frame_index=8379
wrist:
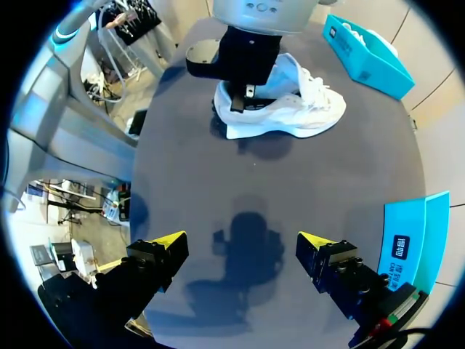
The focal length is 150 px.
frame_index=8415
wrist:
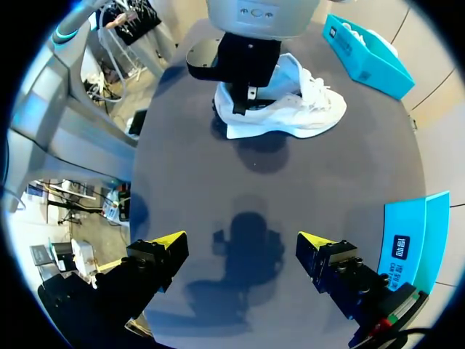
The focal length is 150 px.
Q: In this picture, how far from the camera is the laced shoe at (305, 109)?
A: Approximately 0.241 m
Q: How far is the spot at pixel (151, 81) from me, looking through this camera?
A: Approximately 1.380 m
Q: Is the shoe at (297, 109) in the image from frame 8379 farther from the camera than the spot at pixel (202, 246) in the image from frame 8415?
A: Nope
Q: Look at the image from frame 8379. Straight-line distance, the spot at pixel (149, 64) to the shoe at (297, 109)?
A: Approximately 1.455 m
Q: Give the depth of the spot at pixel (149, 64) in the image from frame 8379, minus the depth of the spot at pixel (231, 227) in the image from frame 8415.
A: 0.609 m
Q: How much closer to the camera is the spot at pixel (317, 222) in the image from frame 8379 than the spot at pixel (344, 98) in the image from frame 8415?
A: 0.048 m
